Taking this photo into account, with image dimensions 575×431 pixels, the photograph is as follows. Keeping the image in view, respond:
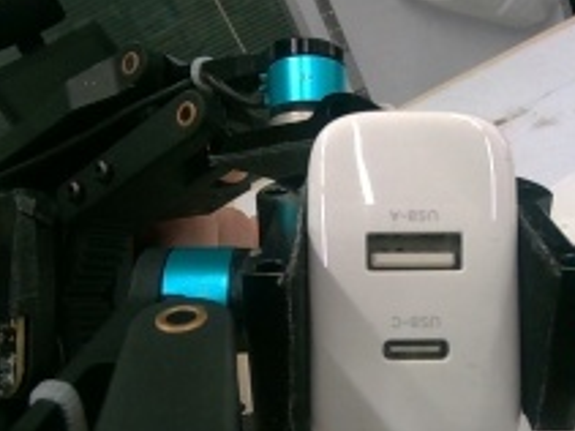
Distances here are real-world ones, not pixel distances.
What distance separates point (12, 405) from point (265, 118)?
87 mm

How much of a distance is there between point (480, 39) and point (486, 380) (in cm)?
179.3

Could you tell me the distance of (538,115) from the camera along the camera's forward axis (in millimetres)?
424

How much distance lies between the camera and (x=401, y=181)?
9.5 centimetres

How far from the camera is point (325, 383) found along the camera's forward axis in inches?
3.71

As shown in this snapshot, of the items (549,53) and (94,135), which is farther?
(549,53)

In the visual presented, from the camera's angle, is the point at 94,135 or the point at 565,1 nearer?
the point at 94,135

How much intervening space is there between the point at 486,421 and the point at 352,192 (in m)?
0.043

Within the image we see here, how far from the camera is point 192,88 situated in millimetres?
129

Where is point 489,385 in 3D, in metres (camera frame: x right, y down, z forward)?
(0.032, 0.027, 0.091)

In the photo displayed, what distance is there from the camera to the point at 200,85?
0.125 m

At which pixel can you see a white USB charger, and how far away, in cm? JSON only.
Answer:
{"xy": [410, 325], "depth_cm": 9.3}

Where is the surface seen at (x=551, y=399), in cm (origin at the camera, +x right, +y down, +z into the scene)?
(4.1, 2.9, 8.7)

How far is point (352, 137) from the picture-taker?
0.312 ft

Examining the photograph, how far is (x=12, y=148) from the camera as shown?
151 millimetres

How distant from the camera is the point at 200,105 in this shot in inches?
4.67

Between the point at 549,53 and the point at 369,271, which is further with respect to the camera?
the point at 549,53

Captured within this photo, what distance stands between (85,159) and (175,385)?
0.305 ft
